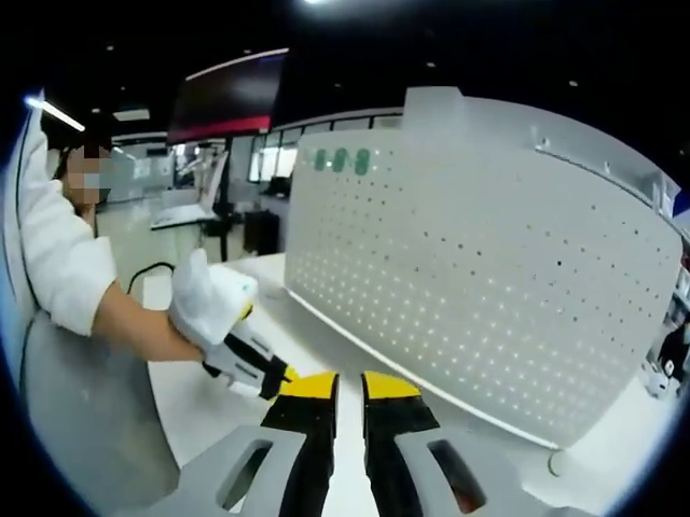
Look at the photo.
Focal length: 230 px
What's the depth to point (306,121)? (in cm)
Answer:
436.7 cm
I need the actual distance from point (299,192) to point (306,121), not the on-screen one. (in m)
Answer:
5.086 m
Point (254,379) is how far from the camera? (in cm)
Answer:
19.4 cm
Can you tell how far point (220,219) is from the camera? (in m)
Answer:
0.813 m
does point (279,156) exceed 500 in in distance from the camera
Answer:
no
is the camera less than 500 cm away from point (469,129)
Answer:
yes
